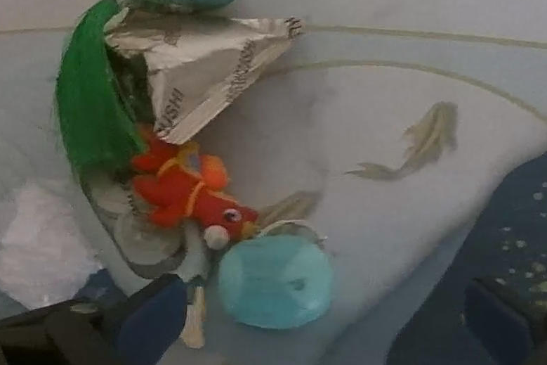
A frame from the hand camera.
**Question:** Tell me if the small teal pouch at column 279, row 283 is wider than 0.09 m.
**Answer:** Nope.

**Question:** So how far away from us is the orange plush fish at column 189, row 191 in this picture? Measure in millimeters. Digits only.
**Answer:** 179

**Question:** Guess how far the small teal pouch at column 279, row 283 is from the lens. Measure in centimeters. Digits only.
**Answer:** 16.2

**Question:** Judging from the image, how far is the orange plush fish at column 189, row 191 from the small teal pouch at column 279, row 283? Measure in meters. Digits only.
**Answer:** 0.046

